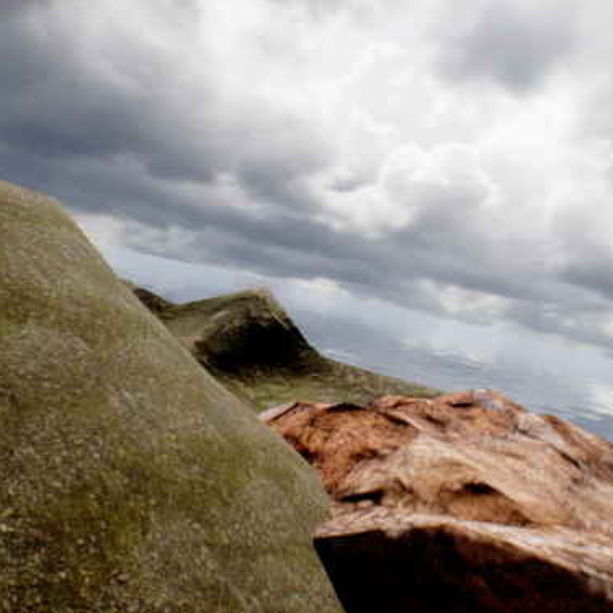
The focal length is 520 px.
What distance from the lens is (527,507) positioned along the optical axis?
12978 millimetres

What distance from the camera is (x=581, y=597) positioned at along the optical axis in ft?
32.7

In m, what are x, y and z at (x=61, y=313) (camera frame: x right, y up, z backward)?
(-4.21, -0.06, -9.38)

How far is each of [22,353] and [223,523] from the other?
4.00m

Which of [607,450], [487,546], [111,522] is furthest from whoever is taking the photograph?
[607,450]

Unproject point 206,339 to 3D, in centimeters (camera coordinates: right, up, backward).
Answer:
(-525, -160, -2880)

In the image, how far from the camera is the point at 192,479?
29.1 ft

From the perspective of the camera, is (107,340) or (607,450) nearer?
(107,340)

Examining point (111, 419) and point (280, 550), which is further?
point (280, 550)

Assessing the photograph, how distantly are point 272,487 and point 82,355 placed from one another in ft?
14.6

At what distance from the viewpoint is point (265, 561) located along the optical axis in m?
8.93

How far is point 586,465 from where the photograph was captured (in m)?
23.5

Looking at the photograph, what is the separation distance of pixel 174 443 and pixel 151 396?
99cm

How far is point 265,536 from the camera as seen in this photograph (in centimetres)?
937

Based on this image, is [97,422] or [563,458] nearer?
[97,422]

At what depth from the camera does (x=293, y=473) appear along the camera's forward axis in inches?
485

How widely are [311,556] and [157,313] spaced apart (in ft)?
86.3

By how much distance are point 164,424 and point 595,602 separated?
8.43 metres

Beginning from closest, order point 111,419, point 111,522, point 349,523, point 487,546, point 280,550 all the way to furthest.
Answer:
point 111,522 < point 111,419 < point 280,550 < point 487,546 < point 349,523

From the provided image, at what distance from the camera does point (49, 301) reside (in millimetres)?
9389

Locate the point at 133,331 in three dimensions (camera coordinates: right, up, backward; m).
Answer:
(-3.47, -0.44, -10.93)

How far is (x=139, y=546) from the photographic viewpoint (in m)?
7.29

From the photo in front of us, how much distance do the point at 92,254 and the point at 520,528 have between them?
1129 centimetres
